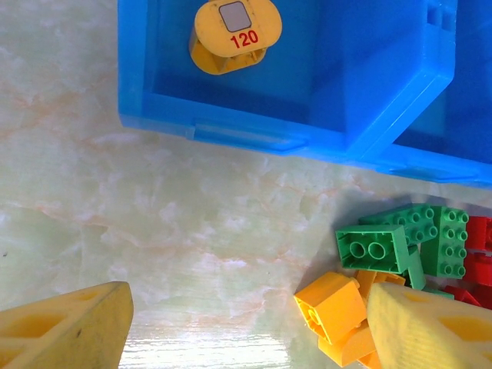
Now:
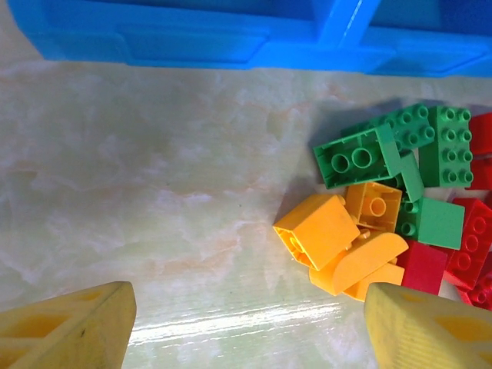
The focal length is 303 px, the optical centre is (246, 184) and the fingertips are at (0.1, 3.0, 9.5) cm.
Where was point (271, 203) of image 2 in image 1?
[295, 273]
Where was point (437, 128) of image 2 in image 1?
[440, 226]
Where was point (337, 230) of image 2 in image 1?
[350, 310]
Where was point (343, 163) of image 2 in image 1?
[359, 250]
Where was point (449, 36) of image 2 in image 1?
[452, 158]
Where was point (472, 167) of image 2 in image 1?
[465, 262]
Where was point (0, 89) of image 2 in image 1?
[91, 154]
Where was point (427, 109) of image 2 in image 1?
[433, 211]
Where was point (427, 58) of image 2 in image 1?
[434, 171]
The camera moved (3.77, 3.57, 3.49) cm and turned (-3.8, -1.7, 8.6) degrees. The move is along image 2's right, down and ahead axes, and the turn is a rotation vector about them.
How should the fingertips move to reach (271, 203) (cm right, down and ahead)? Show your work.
Same point in image 1: (295, 273)
Lens distortion: small
With the camera's turn undone = (295, 273) rotated by (3.8, 1.7, -8.6) degrees = (315, 243)
Disparity in x = 315 - 271 = 44 px
Pixels from centre = 315 - 246 = 69 px
Depth = (focal length × move right - pixels from centre × move ahead) / disparity = (303 × 3.77 - 69 × 3.49) / 44 = (1142.31 - 240.81) / 44 = 901.5 / 44 = 20.5 cm
Right of the camera = (x - centre x) × depth / focal length = (271 - 246) × 20.5 / 303 = 1.7 cm
Down from the camera = (y - centre y) × depth / focal length = (203 - 184) × 20.5 / 303 = 1.3 cm
Offset = (right, down, depth) - fingertips = (1.7, 1.3, 20.5) - (0.1, 3.0, 9.5) = (1.6, -1.7, 11.0) cm
Between the fingers? no
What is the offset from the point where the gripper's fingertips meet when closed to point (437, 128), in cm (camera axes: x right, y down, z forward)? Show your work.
Same point in image 1: (440, 226)
Lens distortion: small
With the camera's turn undone = (440, 226) rotated by (3.8, 1.7, -8.6) degrees = (455, 176)
Disparity in y = 176 - 128 = 48 px
Pixels from centre = 176 - 184 = -8 px
Depth = (focal length × move down - pixels from centre × move ahead) / disparity = (303 × 3.57 - (-8) × 3.49) / 48 = (1081.71 - (-27.92)) / 48 = 1109.63 / 48 = 23.1 cm
Right of the camera ≈ 14.8 cm
Down from the camera ≈ -4.3 cm
Offset = (right, down, depth) - fingertips = (14.8, -4.3, 23.1) - (0.1, 3.0, 9.5) = (14.7, -7.3, 13.6) cm
Between the fingers? no
